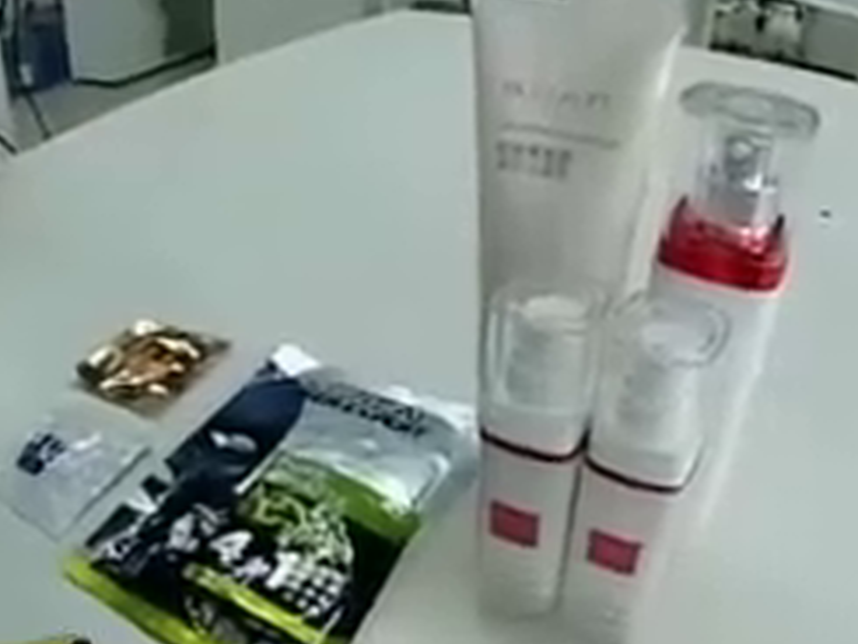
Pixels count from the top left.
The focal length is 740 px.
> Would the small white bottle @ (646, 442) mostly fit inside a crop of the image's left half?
no
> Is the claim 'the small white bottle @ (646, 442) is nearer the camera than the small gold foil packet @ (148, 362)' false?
no
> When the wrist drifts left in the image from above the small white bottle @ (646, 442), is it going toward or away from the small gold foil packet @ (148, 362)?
toward
